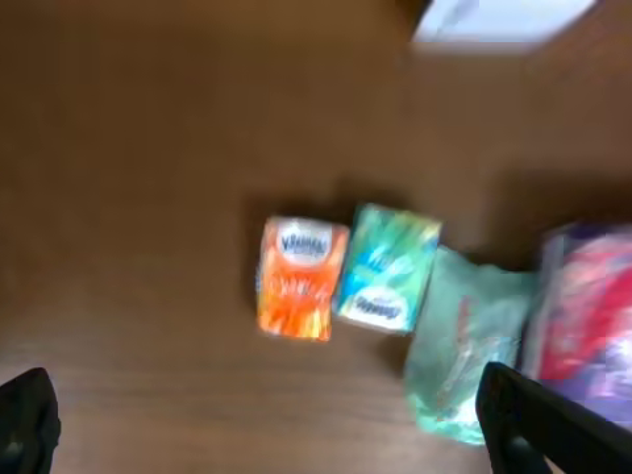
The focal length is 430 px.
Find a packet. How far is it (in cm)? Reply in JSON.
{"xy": [304, 242], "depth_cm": 27.2}
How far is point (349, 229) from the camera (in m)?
0.30
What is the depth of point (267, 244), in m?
0.27
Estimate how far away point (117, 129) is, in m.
0.28
